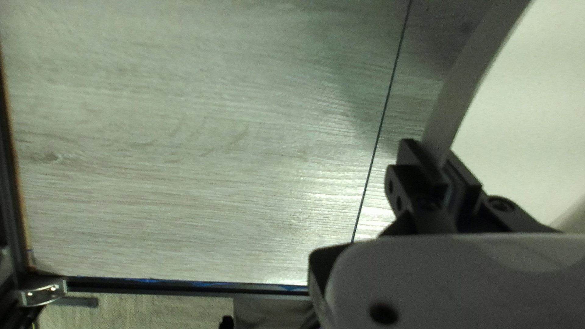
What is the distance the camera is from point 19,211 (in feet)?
0.90

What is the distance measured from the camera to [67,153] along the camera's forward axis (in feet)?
0.87

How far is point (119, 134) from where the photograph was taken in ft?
0.86

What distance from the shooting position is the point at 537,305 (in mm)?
65

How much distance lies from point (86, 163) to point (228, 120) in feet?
0.40

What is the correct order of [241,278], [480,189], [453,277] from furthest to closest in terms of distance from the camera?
[241,278]
[480,189]
[453,277]

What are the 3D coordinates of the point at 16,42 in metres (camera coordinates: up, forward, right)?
(0.086, 0.232, -0.194)

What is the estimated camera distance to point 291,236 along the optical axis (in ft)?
1.04

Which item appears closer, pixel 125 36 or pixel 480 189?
pixel 480 189

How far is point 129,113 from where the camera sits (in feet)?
0.85

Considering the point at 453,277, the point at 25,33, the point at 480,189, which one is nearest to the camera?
the point at 453,277

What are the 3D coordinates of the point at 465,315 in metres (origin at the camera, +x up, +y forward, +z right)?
(-0.029, 0.063, 0.034)

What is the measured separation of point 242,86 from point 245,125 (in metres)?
0.03

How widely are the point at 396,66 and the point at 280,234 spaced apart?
0.597 feet

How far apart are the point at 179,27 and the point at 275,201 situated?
0.530 ft

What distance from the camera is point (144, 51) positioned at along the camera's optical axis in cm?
24.3

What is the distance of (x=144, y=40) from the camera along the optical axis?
24.0cm

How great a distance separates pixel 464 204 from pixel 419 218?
0.082 ft

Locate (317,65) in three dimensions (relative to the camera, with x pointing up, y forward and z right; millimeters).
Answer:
(79, 261, 22)

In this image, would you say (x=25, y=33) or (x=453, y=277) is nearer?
(x=453, y=277)

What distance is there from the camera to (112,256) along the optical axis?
0.994ft

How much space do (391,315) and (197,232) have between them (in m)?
0.26

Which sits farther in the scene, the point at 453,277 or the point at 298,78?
the point at 298,78
